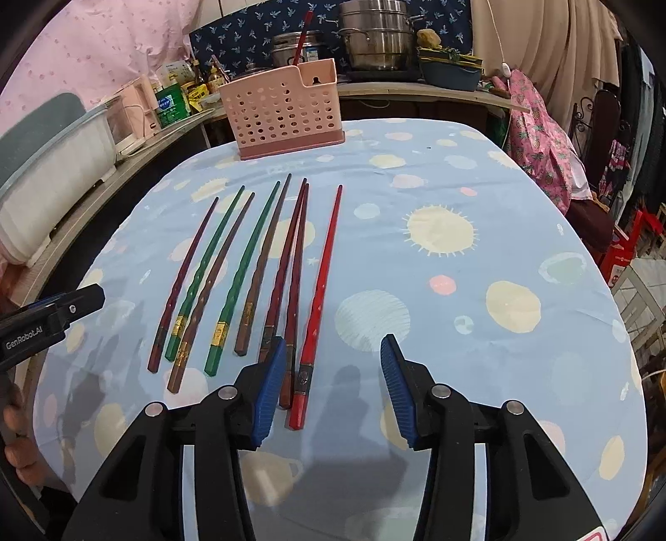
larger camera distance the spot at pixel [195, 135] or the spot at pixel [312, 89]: The spot at pixel [195, 135]
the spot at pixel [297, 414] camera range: 0.129 m
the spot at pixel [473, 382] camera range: 0.127 m
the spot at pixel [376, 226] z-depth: 0.225 m
